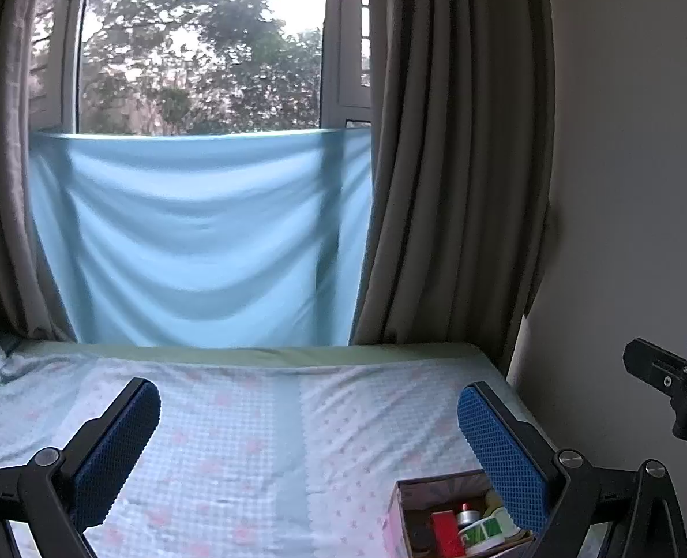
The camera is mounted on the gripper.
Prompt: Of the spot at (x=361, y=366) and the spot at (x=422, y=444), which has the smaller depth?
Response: It's the spot at (x=422, y=444).

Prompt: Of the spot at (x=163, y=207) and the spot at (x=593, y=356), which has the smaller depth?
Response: It's the spot at (x=593, y=356).

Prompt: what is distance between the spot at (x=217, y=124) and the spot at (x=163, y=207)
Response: About 11.4 inches, straight-line.

